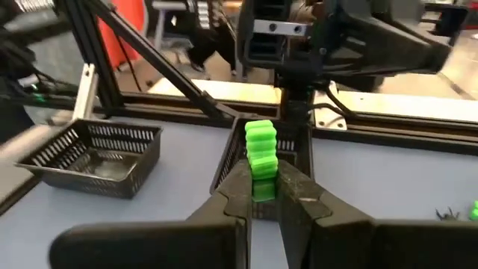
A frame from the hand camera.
whats the distance gripper tips -> the green trinket @ (261, 152)
Measure in inches.
=> 0.6 inches
